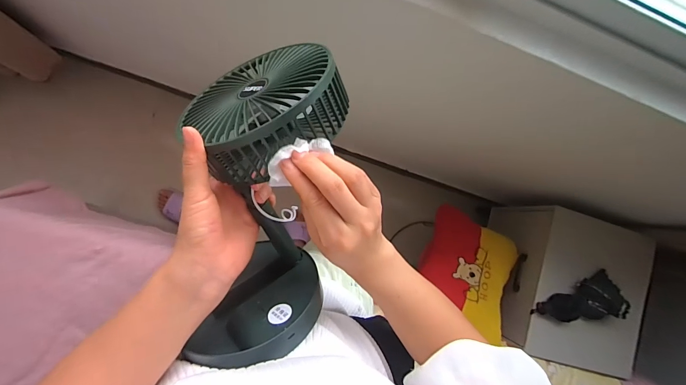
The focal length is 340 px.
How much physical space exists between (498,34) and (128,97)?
1.311m

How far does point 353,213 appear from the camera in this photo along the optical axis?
0.269m

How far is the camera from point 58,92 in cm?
120.0

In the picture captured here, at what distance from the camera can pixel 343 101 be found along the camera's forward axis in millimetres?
339

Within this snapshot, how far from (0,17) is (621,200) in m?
1.979

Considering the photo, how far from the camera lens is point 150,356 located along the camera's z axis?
29.0 cm

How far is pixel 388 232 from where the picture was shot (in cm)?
147.5

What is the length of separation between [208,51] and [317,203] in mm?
1291

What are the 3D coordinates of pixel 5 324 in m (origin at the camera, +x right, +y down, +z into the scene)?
(-0.700, 0.274, 0.700)

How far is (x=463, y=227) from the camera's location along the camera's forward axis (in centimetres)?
109.9

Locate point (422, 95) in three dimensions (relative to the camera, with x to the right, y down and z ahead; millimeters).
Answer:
(289, -355, 1232)

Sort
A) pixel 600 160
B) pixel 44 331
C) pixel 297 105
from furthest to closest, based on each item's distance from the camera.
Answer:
pixel 600 160
pixel 44 331
pixel 297 105

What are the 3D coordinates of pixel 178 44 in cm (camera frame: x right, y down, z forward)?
(-61.9, -55.8, 127.1)

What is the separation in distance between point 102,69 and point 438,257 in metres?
1.316

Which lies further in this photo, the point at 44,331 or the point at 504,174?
the point at 504,174

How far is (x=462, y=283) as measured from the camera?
1.028 m

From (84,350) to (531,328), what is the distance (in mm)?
1133

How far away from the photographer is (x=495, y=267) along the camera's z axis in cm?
107.5

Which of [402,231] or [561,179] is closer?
[561,179]

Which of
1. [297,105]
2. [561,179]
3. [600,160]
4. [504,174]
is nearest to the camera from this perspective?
[297,105]

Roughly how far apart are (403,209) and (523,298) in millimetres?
555

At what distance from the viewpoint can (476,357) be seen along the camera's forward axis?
1.155 ft
